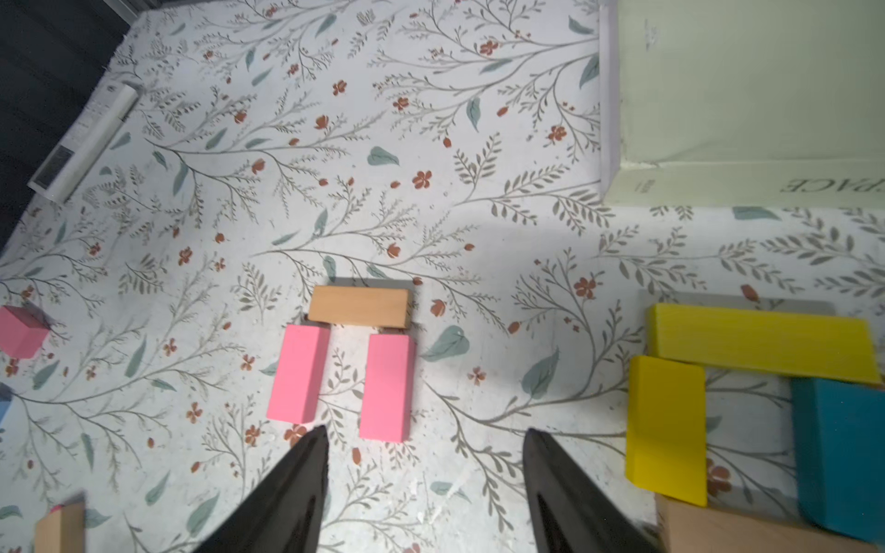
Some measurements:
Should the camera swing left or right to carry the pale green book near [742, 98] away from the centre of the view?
left

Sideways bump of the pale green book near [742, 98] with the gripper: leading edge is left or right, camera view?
right

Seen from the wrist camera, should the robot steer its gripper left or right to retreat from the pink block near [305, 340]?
right

